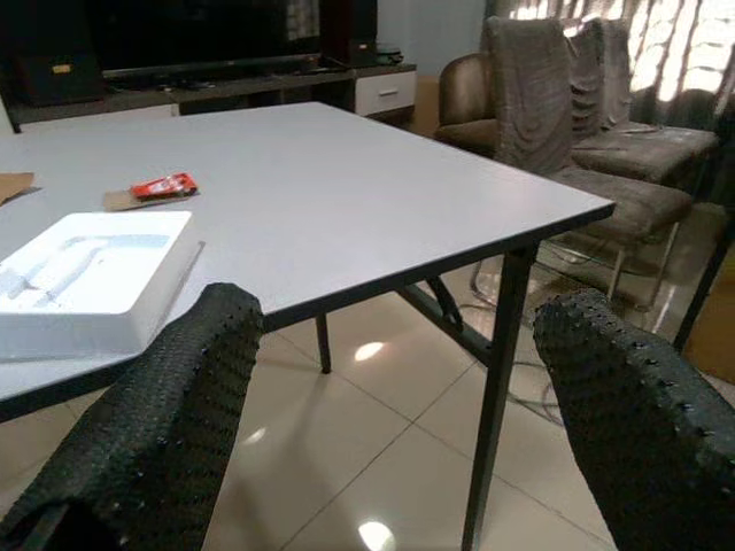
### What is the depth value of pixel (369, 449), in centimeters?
~111.4 centimeters

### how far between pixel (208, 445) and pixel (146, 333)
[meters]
~0.249 meters

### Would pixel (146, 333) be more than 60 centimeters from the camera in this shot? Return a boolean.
false

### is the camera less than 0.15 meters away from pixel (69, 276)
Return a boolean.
false

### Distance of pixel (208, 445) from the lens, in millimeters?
~72 millimeters

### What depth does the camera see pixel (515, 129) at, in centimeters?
~140.2 centimeters

